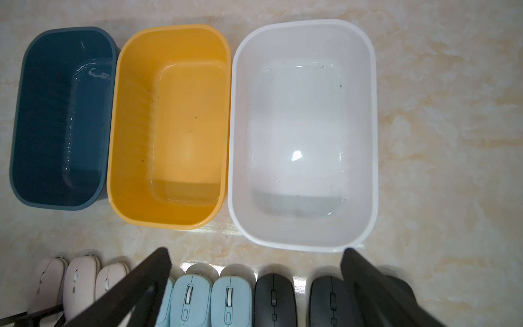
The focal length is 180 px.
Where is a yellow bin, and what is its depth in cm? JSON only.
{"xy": [171, 105], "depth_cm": 30.3}
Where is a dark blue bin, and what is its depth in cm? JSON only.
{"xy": [66, 90], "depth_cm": 32.3}
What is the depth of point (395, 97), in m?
0.256
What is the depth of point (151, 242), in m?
0.297
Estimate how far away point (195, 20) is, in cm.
31.1
